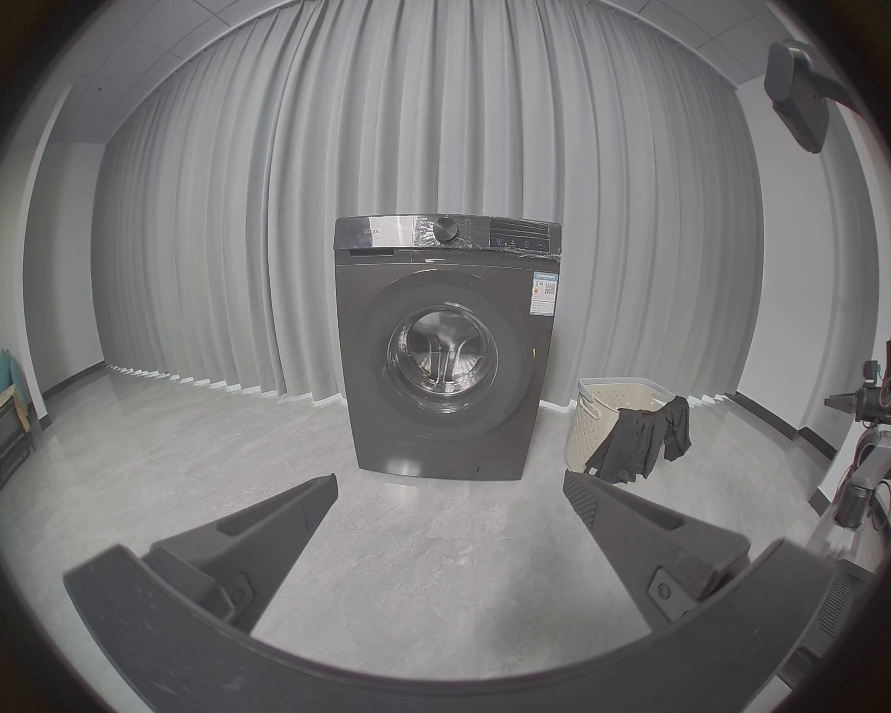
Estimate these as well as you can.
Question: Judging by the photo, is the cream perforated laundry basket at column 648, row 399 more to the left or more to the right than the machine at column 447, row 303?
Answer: right

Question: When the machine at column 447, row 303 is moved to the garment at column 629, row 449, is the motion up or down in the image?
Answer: down

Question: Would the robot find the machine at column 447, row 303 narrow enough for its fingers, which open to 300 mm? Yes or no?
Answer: No.

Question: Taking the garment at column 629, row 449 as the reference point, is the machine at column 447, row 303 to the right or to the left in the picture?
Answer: left

